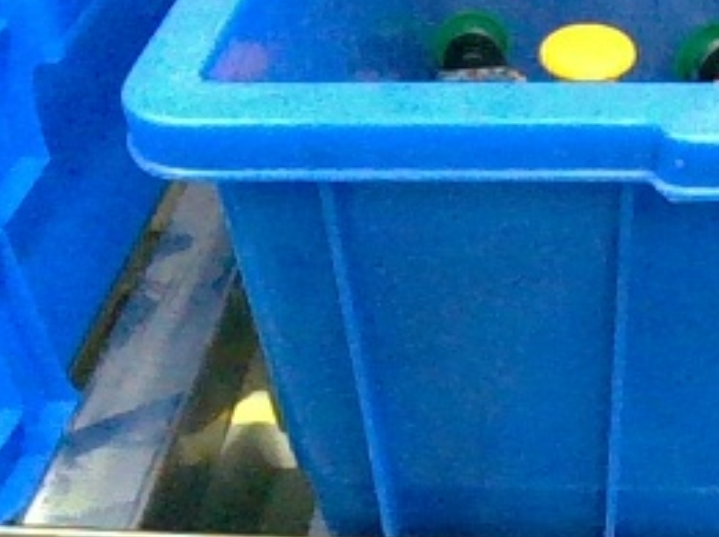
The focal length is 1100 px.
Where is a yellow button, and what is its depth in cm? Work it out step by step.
Pixel: (579, 50)
Edge pixels: (541, 52), (634, 52)
Apparent size = 634 - 541 = 93 px
True size ≈ 4.4 cm
Depth = focal length * true size / apparent size = 1100 * 4.4 / 93 = 52.0 cm
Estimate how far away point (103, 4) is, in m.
0.40
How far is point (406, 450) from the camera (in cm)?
30.6
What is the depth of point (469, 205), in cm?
24.2
